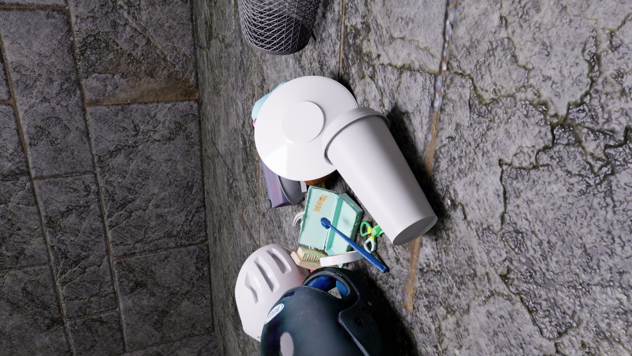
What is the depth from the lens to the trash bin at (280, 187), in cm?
130.5
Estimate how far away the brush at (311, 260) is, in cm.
110.3
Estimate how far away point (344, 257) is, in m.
0.960
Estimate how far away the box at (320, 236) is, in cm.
103.0
